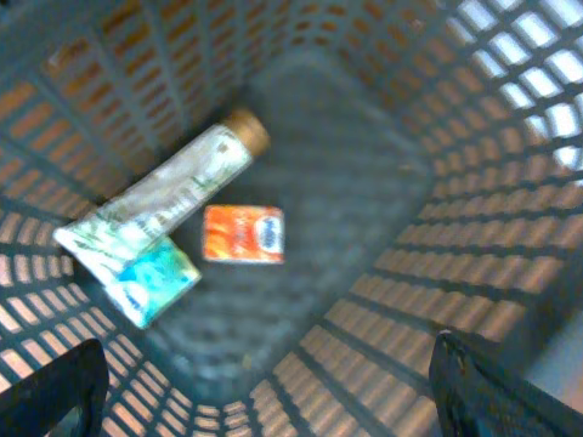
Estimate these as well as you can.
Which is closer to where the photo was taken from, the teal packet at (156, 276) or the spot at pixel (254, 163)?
The teal packet at (156, 276).

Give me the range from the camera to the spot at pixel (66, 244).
0.338 m.

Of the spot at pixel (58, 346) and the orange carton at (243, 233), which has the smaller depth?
The spot at pixel (58, 346).

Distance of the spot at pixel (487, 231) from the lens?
0.305 m.

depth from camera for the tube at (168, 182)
0.363 m.

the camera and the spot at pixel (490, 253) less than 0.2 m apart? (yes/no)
No.

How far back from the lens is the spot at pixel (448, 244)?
0.332 m.

